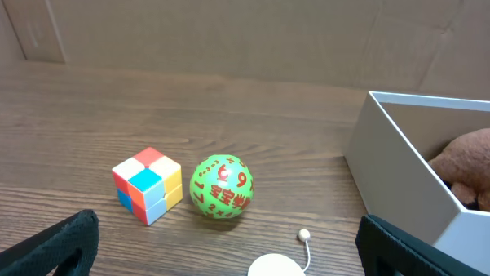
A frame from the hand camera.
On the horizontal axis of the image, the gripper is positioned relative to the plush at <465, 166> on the left.
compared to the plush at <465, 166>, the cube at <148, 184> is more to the left in this shot.
